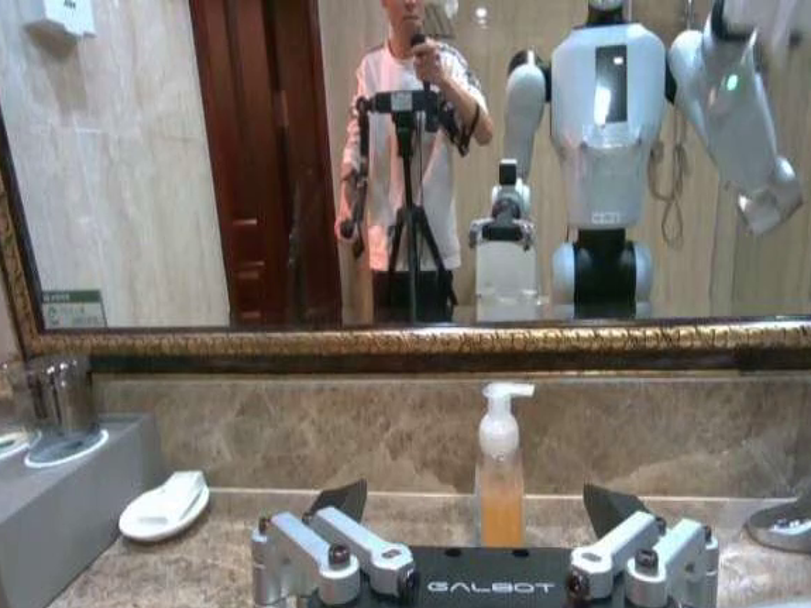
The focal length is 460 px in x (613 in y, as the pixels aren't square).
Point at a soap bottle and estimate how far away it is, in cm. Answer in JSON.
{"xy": [498, 469], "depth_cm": 46.6}
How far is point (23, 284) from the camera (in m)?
0.60
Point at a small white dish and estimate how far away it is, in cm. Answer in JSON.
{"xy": [138, 528], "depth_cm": 54.1}
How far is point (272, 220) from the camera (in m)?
1.91
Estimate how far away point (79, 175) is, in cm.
84.8
